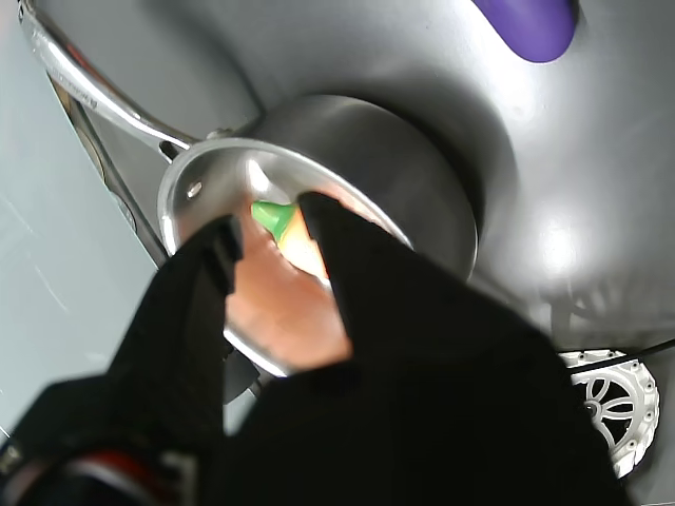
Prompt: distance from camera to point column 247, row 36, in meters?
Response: Approximately 0.295 meters.

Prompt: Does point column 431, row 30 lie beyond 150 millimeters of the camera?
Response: Yes.

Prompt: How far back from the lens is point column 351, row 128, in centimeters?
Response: Approximately 23.5 centimeters.

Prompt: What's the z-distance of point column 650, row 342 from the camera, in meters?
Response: Approximately 0.267 meters.

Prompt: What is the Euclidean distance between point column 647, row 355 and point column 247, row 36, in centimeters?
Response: Approximately 39.1 centimeters.

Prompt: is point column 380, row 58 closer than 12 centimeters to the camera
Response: No.

